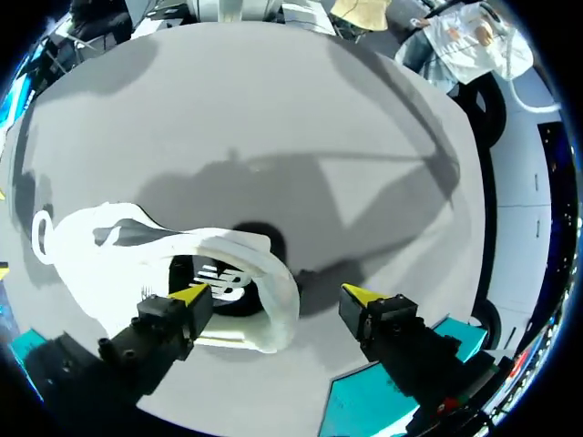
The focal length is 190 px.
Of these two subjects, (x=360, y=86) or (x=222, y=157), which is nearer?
(x=222, y=157)

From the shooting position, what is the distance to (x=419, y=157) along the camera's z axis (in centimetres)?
27.3

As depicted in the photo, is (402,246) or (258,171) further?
(402,246)

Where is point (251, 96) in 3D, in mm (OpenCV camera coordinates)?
(-42, -150, 201)

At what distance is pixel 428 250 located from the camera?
0.280 meters

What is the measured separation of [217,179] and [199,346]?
20.6 centimetres

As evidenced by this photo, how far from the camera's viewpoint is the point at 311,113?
0.722 ft

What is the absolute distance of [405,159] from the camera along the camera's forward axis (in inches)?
10.33

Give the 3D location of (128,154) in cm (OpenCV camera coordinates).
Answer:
(-18.7, -7.6, 16.4)

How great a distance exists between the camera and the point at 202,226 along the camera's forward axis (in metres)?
0.191

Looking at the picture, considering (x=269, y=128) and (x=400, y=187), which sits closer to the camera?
(x=269, y=128)

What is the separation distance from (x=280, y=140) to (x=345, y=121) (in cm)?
10.2

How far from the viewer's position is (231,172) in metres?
0.198

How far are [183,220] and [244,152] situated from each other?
0.099m

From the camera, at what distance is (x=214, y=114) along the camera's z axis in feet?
0.625

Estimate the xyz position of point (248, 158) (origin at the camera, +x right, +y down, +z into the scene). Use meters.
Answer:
(-0.041, -0.065, 0.202)

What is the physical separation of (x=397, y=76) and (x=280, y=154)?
338 millimetres

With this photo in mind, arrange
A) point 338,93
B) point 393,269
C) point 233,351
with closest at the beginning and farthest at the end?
point 233,351
point 338,93
point 393,269

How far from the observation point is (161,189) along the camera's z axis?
0.584ft

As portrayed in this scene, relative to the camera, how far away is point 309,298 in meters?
0.221

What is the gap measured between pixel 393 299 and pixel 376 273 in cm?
19.6

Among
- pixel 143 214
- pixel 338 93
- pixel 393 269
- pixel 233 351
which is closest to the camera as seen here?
pixel 143 214

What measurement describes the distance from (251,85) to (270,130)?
2.84 inches
